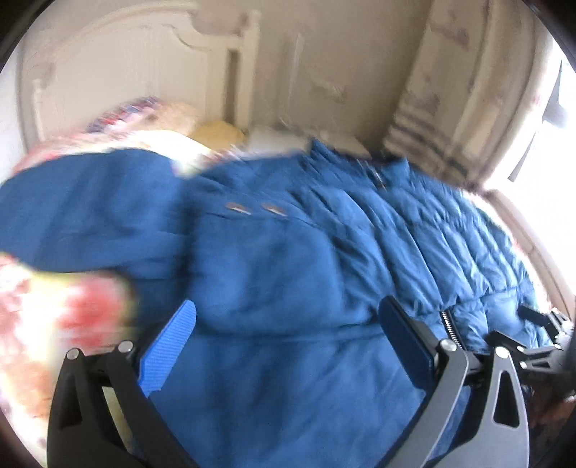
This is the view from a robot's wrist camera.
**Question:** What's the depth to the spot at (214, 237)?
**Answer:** 153 millimetres

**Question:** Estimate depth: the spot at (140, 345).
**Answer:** 62 millimetres

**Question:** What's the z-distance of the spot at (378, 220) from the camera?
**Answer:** 212 millimetres

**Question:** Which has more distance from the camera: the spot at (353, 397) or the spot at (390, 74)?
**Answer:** The spot at (390, 74)

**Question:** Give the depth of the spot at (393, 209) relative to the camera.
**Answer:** 234 millimetres

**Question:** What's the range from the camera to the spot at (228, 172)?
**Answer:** 254 millimetres

